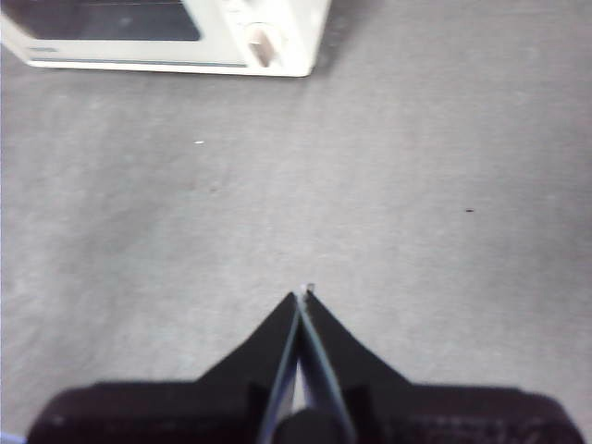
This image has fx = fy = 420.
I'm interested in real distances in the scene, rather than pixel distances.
| est. distance point (x=178, y=101) to point (x=150, y=301) | 9.0 in. |
| point (x=80, y=182) depth estimate | 18.4 in. |
| less depth (point (x=282, y=132) vs point (x=511, y=224)) | Point (x=511, y=224). |
| Euclidean distance point (x=476, y=228) to point (x=282, y=132) | 8.3 in. |
